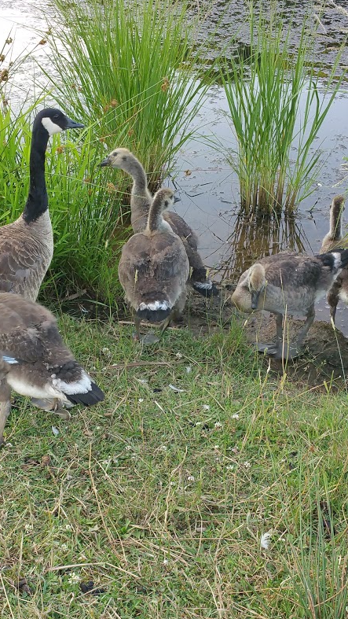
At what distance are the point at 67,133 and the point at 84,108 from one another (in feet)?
2.51

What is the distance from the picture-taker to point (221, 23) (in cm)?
978

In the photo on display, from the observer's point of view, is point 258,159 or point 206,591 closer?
point 206,591

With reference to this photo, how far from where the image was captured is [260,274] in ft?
18.9

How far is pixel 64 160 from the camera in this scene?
6.35m

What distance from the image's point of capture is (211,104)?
900cm

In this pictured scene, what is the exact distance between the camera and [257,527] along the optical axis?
13.5 feet

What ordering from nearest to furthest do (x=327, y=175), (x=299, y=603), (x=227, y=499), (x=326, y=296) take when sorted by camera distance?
(x=299, y=603), (x=227, y=499), (x=326, y=296), (x=327, y=175)

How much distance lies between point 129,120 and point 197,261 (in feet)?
4.50

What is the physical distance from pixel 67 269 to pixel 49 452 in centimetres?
204

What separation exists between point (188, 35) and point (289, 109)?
1.09 metres

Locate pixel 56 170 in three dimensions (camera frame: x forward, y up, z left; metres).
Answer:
(6.24, 0.93, 0.79)

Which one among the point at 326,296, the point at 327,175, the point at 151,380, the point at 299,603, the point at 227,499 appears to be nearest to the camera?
the point at 299,603

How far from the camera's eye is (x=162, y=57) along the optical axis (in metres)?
7.04

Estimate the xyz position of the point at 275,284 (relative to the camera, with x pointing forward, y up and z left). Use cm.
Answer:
(589, 15, -63)

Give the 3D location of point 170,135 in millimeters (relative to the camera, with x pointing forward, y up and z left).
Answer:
(7546, 1385, 38)

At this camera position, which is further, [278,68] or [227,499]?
[278,68]

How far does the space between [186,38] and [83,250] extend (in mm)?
2198

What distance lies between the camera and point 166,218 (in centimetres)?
644

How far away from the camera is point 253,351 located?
5701 millimetres

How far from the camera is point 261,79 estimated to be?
7.01 metres

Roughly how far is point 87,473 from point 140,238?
2.02m

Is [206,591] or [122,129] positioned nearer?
[206,591]
